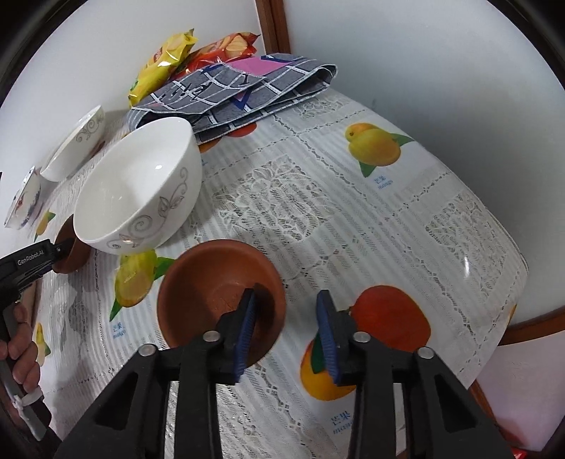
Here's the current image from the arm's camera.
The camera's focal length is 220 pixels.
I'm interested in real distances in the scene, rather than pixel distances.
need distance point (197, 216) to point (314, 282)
10.4 cm.
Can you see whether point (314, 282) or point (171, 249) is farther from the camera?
Point (171, 249).
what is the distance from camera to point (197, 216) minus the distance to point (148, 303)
3.1 cm.
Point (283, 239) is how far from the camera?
14.5 cm.
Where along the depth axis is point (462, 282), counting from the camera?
11.4 cm.
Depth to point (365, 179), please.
16.3 cm.
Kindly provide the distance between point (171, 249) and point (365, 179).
16.3 cm.
